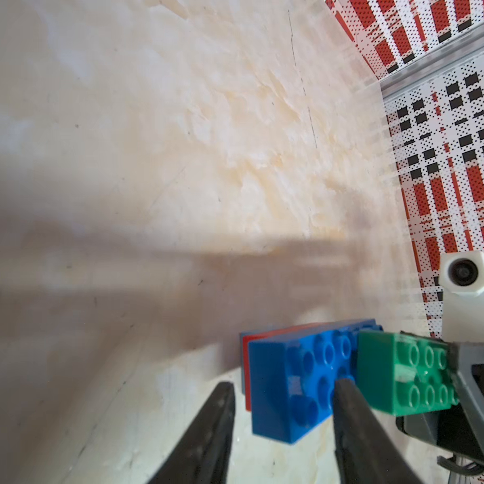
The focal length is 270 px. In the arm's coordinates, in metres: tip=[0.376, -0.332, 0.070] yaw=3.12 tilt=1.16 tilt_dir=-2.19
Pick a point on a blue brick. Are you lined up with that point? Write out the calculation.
Blue brick: pixel (314, 356)
Spot straight below the gripper: (281, 393)
Gap right in the image ≈ 0.016 m
Gap up in the image ≈ 0.011 m
Image right, in the arm's axes = (cos(yaw), sin(yaw)) = (cos(3.12), sin(3.12)) = (-1.000, 0.022)
Image up, in the arm's axes = (-sin(yaw), cos(yaw)) = (-0.022, -1.000)
Move = gap right * image right + gap up * image up = 0.016 * (-1.000, 0.022) + 0.011 * (-0.022, -1.000) = (-0.016, -0.011) m
New position = tip + move = (0.376, -0.332) + (-0.016, -0.011) = (0.360, -0.343) m
Distance to move = sqrt((-0.016)^2 + (-0.011)^2) = 0.019 m
Lined up (within 0.02 m)? 0.019 < 0.02, so yes
